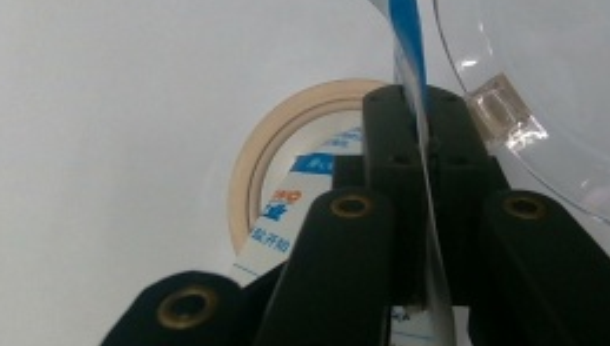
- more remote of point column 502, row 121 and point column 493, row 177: Point column 502, row 121
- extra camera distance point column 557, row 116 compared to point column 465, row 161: 4.2 centimetres
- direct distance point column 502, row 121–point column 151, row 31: 19.0 centimetres
